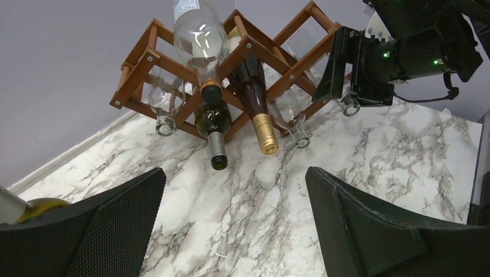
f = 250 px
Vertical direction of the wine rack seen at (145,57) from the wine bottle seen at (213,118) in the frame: up
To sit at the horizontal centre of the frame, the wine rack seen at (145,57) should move right.
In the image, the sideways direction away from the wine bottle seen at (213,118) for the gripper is right.
